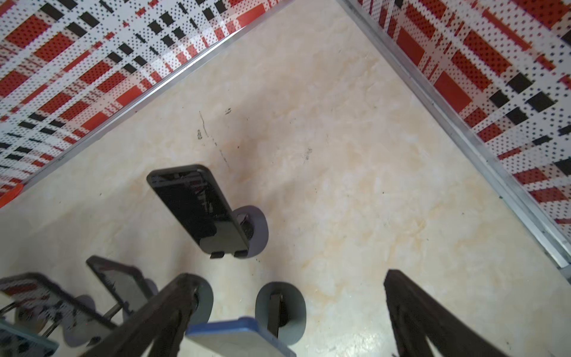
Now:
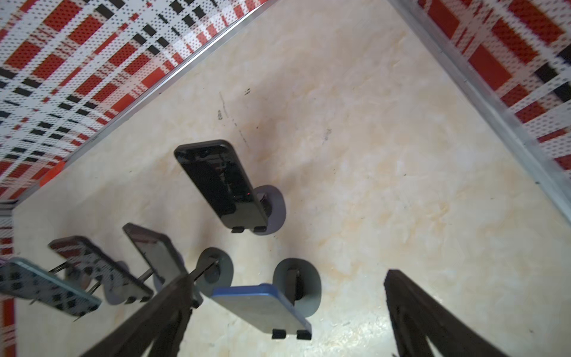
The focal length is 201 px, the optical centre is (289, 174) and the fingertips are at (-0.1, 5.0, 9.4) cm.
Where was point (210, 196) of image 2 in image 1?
[185, 221]
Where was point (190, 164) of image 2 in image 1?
[164, 187]
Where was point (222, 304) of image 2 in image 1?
[199, 343]
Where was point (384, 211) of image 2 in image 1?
[365, 229]
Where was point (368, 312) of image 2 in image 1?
[354, 335]
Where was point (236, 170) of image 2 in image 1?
[214, 194]
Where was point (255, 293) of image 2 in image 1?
[234, 328]
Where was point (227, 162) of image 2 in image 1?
[207, 181]
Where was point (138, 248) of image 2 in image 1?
[104, 282]
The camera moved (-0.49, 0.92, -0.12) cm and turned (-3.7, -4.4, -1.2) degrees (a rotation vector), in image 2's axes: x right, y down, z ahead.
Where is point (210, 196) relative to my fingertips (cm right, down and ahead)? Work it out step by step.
Match in image 1: (185, 221)
Lens distortion: small
Corrected for the turn = (185, 221) rotated by (3.7, 4.4, 1.2) degrees = (204, 204)
Shift in y = 204 - 196 = 8 px, too small to triangulate
Depth: about 26.4 cm
Right of the camera = (x - centre x) * depth / focal length = (210 - 289) * 26.4 / 201 = -10.4 cm
Down from the camera = (y - centre y) * depth / focal length = (196 - 174) * 26.4 / 201 = 2.9 cm
From the fingertips = (right, down, depth) - fingertips = (-10.4, 2.9, 26.4) - (-0.1, 5.0, 9.4) = (-10.3, -2.1, 17.0) cm
If I closed now, would that point be between the fingertips? no
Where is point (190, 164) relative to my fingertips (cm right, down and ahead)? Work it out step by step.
Match in image 1: (164, 187)
Lens distortion: small
Corrected for the turn = (164, 187) rotated by (3.7, 4.4, 1.2) degrees = (185, 171)
Shift in y = 171 - 164 = 7 px, too small to triangulate
Depth: about 22.8 cm
Right of the camera = (x - centre x) * depth / focal length = (190 - 289) * 22.8 / 201 = -11.2 cm
Down from the camera = (y - centre y) * depth / focal length = (164 - 174) * 22.8 / 201 = -1.1 cm
From the fingertips = (right, down, depth) - fingertips = (-11.2, -1.1, 22.8) - (-0.1, 5.0, 9.4) = (-11.1, -6.1, 13.4) cm
If I closed now, would that point be between the fingertips? no
